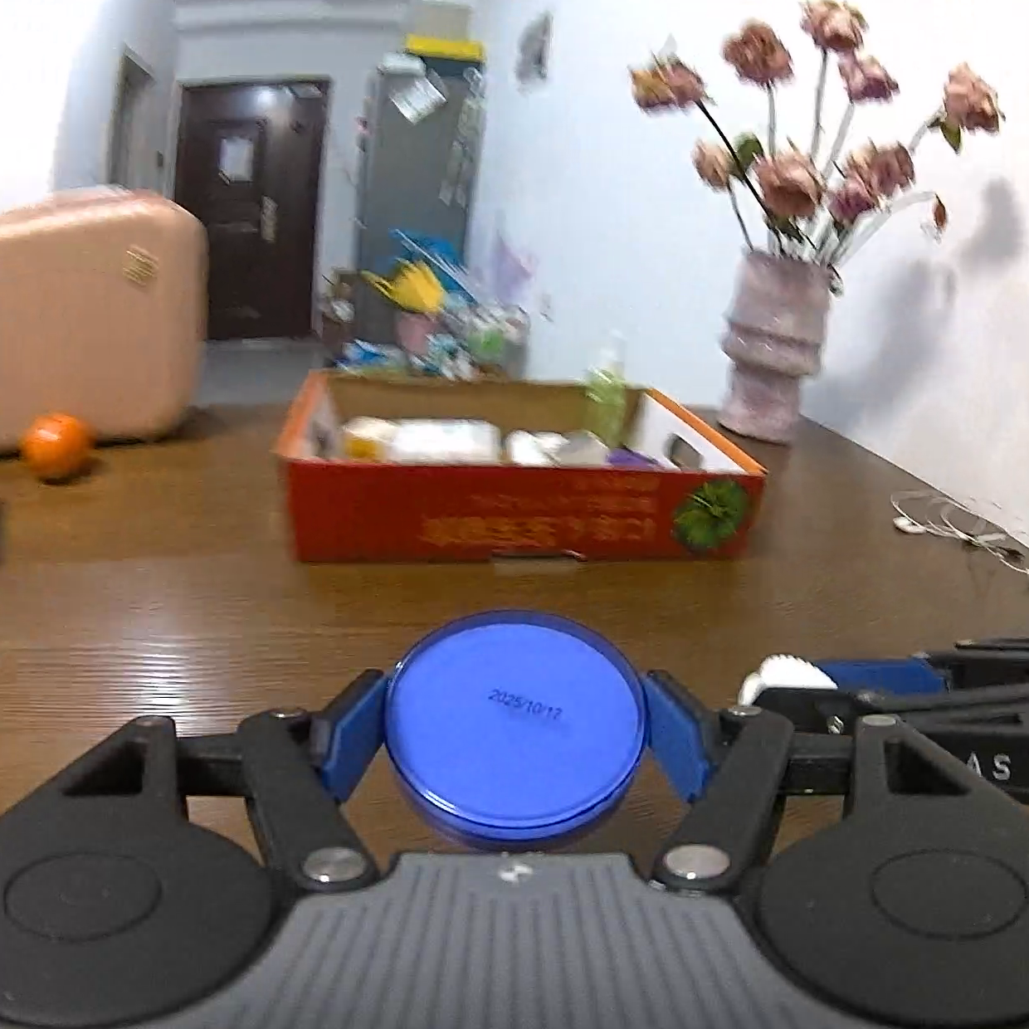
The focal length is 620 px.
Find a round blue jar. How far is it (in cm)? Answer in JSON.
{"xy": [514, 724], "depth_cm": 13.5}
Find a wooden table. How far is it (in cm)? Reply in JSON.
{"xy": [148, 625], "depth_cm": 30.6}
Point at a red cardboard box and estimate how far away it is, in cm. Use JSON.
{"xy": [522, 517], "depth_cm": 39.8}
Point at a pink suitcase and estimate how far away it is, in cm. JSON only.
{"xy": [65, 318], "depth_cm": 44.2}
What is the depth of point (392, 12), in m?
3.235
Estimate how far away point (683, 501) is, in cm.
41.7
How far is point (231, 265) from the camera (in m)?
4.028
